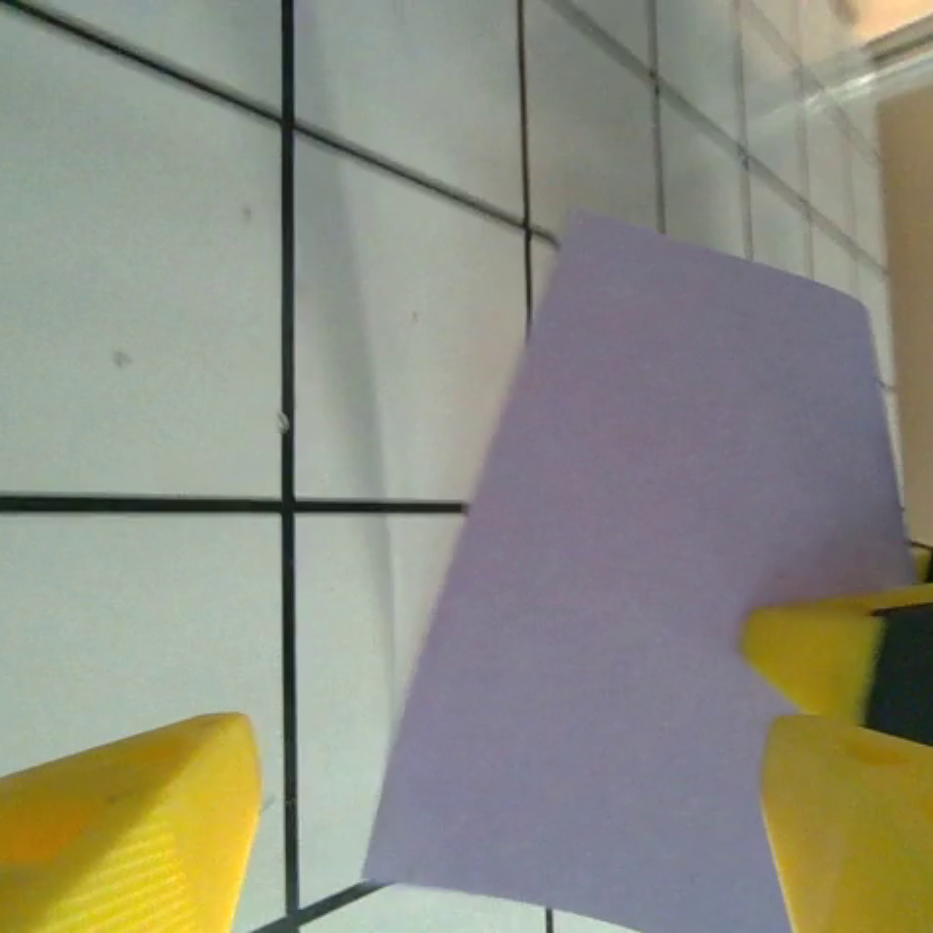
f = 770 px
Question: How far away from the fingertips is the paper at (687,475), in cm? Use a full sentence.
Answer: The distance from the fingertips to the paper at (687,475) is 13.8 cm.

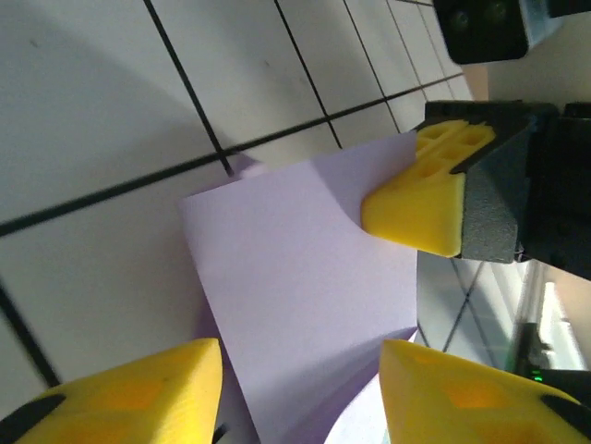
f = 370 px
Question: How far away from the fingertips is the paper at (290,228), in cm? Use a full sentence.
Answer: The distance from the fingertips to the paper at (290,228) is 5.0 cm.

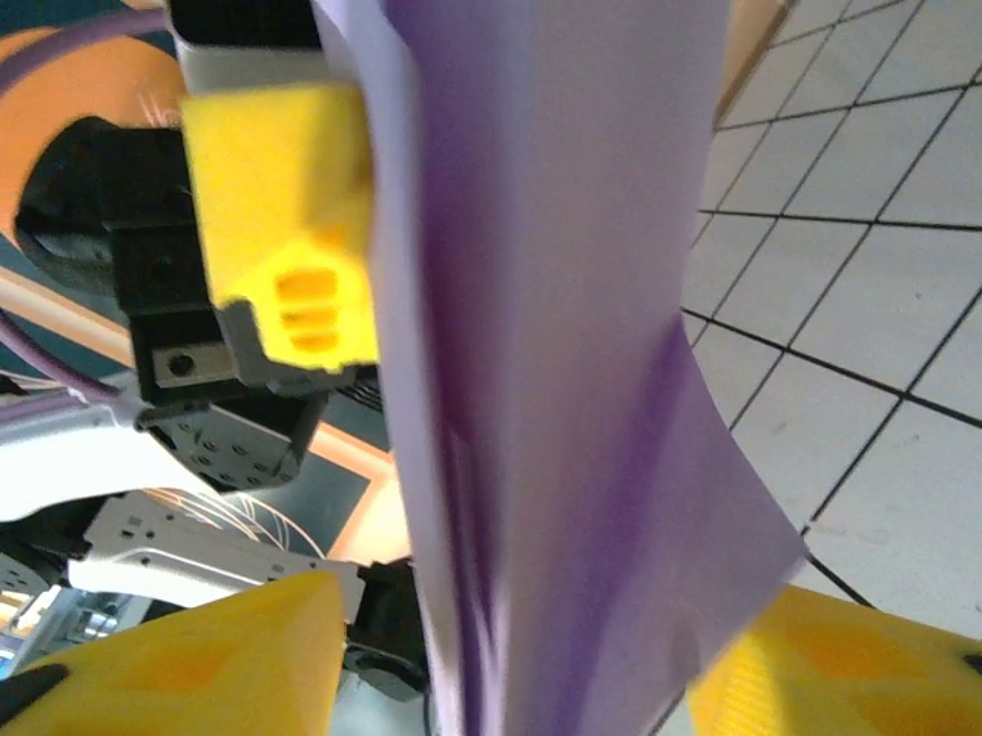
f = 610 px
Question: How far away from the fingertips is the paper at (599,532), in cm? Use a full sentence.
Answer: The distance from the fingertips to the paper at (599,532) is 2.0 cm.

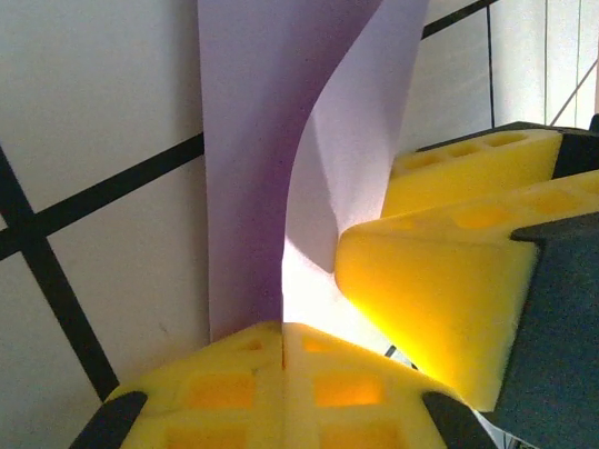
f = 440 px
Question: How far away from the fingertips is the paper at (313,1), in cm? Use a full sentence.
Answer: The distance from the fingertips to the paper at (313,1) is 7.7 cm.

